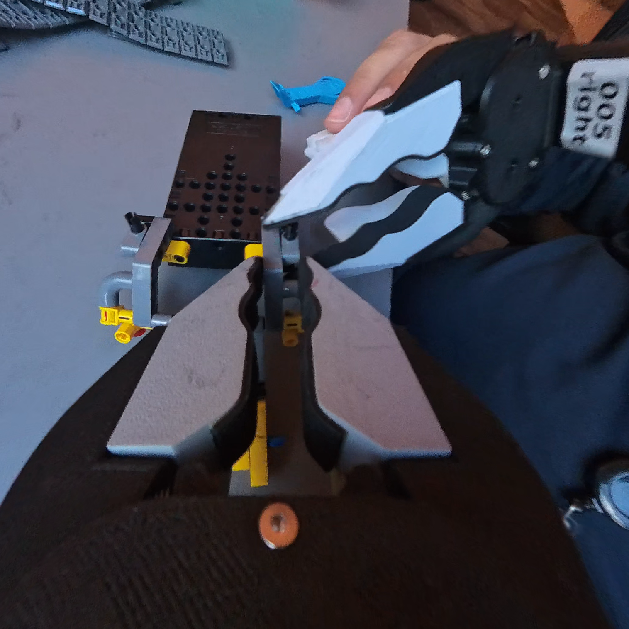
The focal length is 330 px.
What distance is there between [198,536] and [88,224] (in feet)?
0.580

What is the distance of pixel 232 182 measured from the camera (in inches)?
6.25

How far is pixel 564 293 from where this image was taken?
9.21 inches

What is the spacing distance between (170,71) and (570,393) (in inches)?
13.15

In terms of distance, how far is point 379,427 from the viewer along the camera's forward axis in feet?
0.234

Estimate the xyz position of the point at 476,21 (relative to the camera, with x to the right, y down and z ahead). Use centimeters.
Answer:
(117.6, -215.2, 242.9)

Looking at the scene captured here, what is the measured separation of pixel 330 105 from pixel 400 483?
317 mm

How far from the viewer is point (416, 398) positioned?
0.255ft

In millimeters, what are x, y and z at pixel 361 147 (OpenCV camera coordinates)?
(18, -69, 134)

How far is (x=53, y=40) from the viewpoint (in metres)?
0.192

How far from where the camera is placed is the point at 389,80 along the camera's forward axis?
0.173 meters

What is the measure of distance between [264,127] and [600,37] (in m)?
1.792

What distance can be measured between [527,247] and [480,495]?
0.266 metres

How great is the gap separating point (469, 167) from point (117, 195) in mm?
193

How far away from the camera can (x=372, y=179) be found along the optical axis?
5.66 inches

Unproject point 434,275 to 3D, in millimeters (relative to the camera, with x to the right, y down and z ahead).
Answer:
(96, -34, 282)

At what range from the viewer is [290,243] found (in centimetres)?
14.5

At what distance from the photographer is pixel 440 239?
0.598 feet
